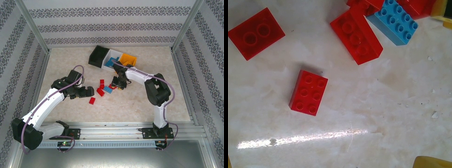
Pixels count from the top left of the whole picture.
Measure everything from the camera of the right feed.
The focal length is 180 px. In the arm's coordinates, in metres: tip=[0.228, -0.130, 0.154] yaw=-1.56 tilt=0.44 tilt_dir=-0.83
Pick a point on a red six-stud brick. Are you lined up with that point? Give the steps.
Red six-stud brick: at (308, 92)
Where the gripper would land: (282, 106)
Error right in the picture: about 0.027 m
Error up in the picture: about 0.020 m
Picture right, in the arm's axes = (cos(yaw), sin(yaw)) = (cos(-1.56), sin(-1.56)) = (0.011, -1.000)
Picture up, in the arm's axes = (-sin(yaw), cos(yaw)) = (1.000, 0.011)
Move = error right * picture right + error up * picture up = 0.027 * (0.011, -1.000) + 0.020 * (1.000, 0.011) = (0.020, -0.027) m
Target = tip + move = (0.228, -0.130) + (0.020, -0.027) = (0.248, -0.157) m
Distance to move = sqrt(0.020^2 + (-0.027)^2) = 0.034 m
Lined up (within 0.02 m)? 0.034 >= 0.02, so no
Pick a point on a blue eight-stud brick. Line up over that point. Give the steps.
Blue eight-stud brick: at (392, 20)
Where the gripper would land: (282, 106)
Error right in the picture: about 0.135 m
Error up in the picture: about 0.108 m
Picture right, in the arm's axes = (cos(yaw), sin(yaw)) = (cos(-1.56), sin(-1.56)) = (0.011, -1.000)
Picture up, in the arm's axes = (-sin(yaw), cos(yaw)) = (1.000, 0.011)
Move = error right * picture right + error up * picture up = 0.135 * (0.011, -1.000) + 0.108 * (1.000, 0.011) = (0.109, -0.134) m
Target = tip + move = (0.228, -0.130) + (0.109, -0.134) = (0.337, -0.264) m
Distance to move = sqrt(0.109^2 + (-0.134)^2) = 0.173 m
Lined up before the move (within 0.02 m)? 0.173 >= 0.02, so no
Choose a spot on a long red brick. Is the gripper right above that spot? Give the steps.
Long red brick: at (356, 35)
Where the gripper would land: (282, 106)
Error right in the picture: about 0.083 m
Error up in the picture: about 0.086 m
Picture right, in the arm's axes = (cos(yaw), sin(yaw)) = (cos(-1.56), sin(-1.56)) = (0.011, -1.000)
Picture up, in the arm's axes = (-sin(yaw), cos(yaw)) = (1.000, 0.011)
Move = error right * picture right + error up * picture up = 0.083 * (0.011, -1.000) + 0.086 * (1.000, 0.011) = (0.087, -0.082) m
Target = tip + move = (0.228, -0.130) + (0.087, -0.082) = (0.315, -0.212) m
Distance to move = sqrt(0.087^2 + (-0.082)^2) = 0.120 m
Lined up (within 0.02 m)? 0.120 >= 0.02, so no
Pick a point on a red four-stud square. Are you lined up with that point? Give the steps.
Red four-stud square: at (255, 33)
Where the gripper would land: (282, 106)
Error right in the picture: about -0.029 m
Error up in the picture: about 0.082 m
Picture right, in the arm's axes = (cos(yaw), sin(yaw)) = (cos(-1.56), sin(-1.56)) = (0.011, -1.000)
Picture up, in the arm's axes = (-sin(yaw), cos(yaw)) = (1.000, 0.011)
Move = error right * picture right + error up * picture up = -0.029 * (0.011, -1.000) + 0.082 * (1.000, 0.011) = (0.082, 0.030) m
Target = tip + move = (0.228, -0.130) + (0.082, 0.030) = (0.310, -0.100) m
Distance to move = sqrt(0.082^2 + 0.030^2) = 0.087 m
Lined up (within 0.02 m)? 0.087 >= 0.02, so no
